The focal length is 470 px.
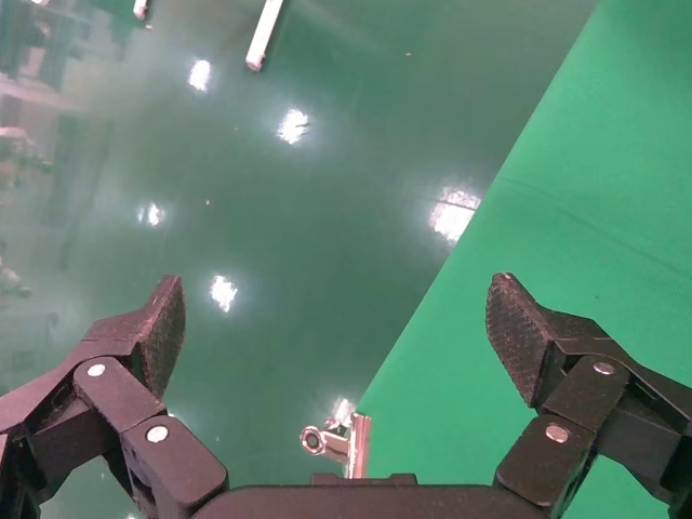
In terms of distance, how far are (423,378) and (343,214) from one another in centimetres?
16.5

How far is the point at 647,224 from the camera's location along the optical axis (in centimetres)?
29.0

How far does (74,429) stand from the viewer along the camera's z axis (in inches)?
3.69

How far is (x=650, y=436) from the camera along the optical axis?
102 millimetres

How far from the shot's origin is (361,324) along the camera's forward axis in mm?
428

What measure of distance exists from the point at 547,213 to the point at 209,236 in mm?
402

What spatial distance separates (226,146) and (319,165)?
16.2cm

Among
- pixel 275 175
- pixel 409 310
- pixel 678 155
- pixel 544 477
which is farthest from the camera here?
pixel 275 175

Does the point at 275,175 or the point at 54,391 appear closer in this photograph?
the point at 54,391

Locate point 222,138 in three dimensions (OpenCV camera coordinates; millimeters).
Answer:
(-154, -149, 573)

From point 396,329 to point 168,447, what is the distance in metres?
0.333

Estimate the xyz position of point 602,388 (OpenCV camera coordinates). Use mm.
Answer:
(53, 27, 102)

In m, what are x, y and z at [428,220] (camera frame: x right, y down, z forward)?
(0.066, -0.032, 0.386)

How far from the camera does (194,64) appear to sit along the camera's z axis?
2.029ft

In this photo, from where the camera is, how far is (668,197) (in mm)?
284

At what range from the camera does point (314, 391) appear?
462mm

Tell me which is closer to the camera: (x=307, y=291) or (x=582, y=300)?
(x=582, y=300)

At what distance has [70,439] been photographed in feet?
0.308

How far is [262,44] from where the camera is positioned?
20.65 inches

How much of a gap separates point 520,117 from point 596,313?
0.142 m

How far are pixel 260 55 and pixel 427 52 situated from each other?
0.720ft

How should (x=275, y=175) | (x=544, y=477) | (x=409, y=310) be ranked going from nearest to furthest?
(x=544, y=477) < (x=409, y=310) < (x=275, y=175)
